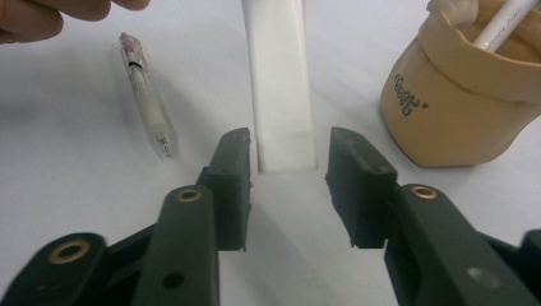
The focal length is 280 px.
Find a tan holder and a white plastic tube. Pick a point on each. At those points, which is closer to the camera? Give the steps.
Tan holder: pixel (461, 101), depth ≈ 13.6 cm
White plastic tube: pixel (273, 15), depth ≈ 9.7 cm
Comparison: 9.7 < 13.6
Answer: white plastic tube
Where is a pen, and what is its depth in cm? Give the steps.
Position in the image: (155, 117)
Edges: (136, 98), (155, 92)
Apparent span = √((155 - 136)² + (98 - 92)²) = 20 px
Physical span ≈ 1.3 cm
Distance from the camera = focal length × physical span / apparent span = 280 × 1.3 / 20 = 18.2 cm
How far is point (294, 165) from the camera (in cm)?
10.2
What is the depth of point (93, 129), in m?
0.175
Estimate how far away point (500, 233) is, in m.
0.148
